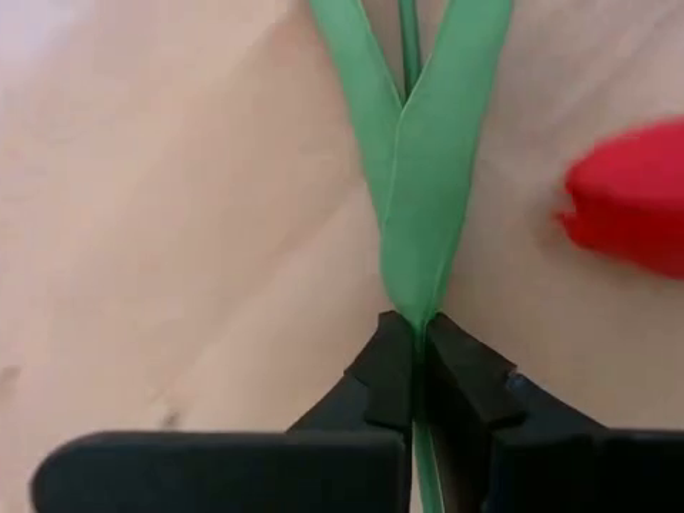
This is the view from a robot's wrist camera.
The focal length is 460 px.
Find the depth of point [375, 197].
0.115 m
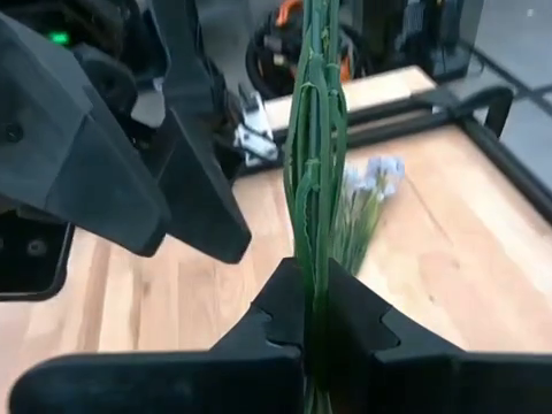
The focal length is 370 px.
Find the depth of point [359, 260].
0.432 m
